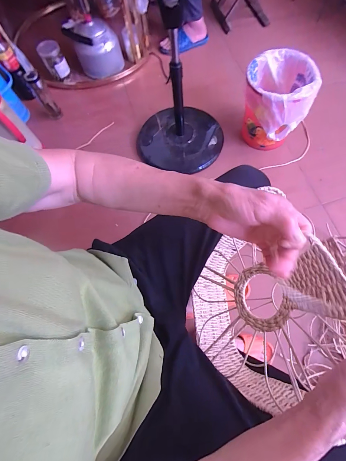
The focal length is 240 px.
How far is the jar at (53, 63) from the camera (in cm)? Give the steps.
Edges: (44, 40), (64, 80)
Real span: about 21.5 cm
Apparent span = sqrt((64 - 44)^2 + (80 - 40)^2) = 45 px
Distance from the camera = focal length * real span / apparent span = 240 * 21.5 / 45 = 114.7 cm
